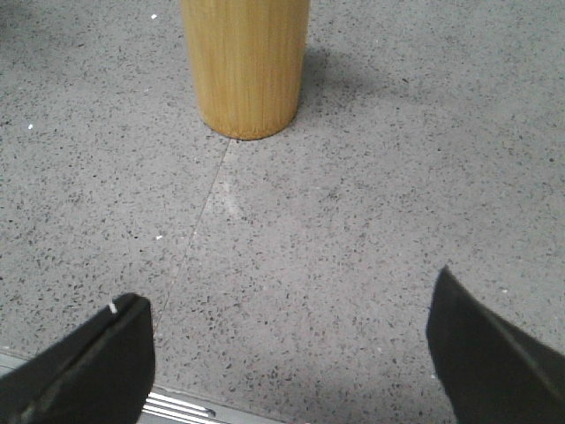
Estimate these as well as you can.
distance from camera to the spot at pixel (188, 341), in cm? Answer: Roughly 24.8 centimeters.
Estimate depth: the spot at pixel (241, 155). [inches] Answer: About 12.6 inches.
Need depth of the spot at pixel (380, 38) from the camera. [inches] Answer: Estimated at 15.5 inches.
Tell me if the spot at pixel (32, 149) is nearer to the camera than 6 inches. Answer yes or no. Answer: no
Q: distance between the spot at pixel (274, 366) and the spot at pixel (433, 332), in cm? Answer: About 14.8 centimeters.
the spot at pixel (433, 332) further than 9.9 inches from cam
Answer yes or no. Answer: no
